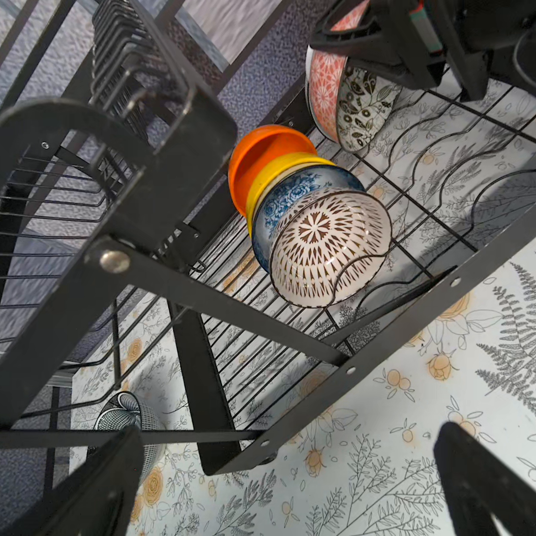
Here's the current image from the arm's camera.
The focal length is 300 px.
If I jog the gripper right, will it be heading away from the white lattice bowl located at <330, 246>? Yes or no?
No.
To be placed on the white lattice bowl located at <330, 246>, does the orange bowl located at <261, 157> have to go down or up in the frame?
Down.
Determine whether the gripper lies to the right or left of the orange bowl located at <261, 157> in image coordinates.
Right.
